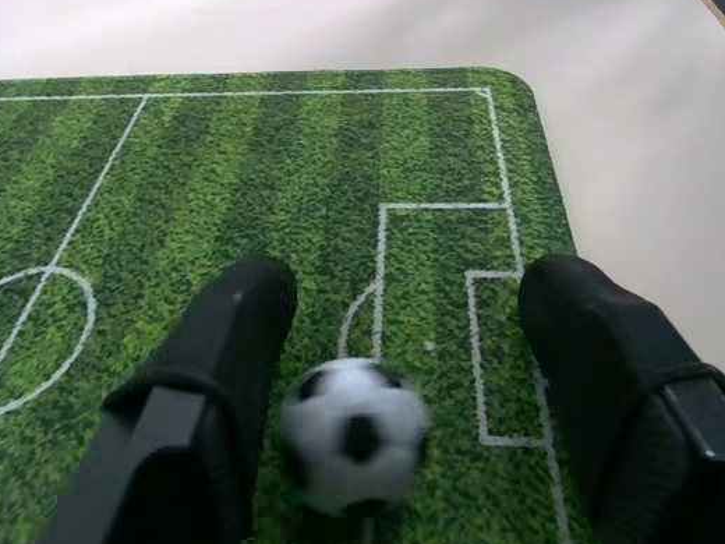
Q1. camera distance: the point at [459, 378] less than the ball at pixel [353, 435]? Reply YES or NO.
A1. NO

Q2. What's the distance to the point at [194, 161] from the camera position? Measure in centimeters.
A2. 15.2 centimeters

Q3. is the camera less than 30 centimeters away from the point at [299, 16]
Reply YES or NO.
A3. YES

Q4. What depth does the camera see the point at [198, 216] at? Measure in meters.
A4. 0.137 meters

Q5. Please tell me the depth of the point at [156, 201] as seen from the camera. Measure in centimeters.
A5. 14.2 centimeters

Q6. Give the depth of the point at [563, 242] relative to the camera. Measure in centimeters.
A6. 12.2 centimeters

